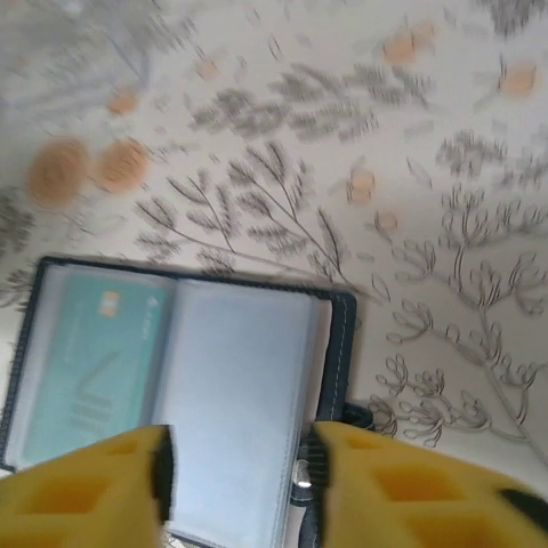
(1) how far is the card holder near [48, 319] away from the gripper tips
Solution: The card holder near [48, 319] is 14.5 centimeters away.
(2) Test item: indicate whether the teal credit card near [102, 362] is located left or right of the gripper.
Solution: Confirmed: left.
(3) Question for the scene: gripper goes 6 centimeters ahead in its facing direction — is the teal credit card near [102, 362] still beyond it? (yes/no)
Solution: yes
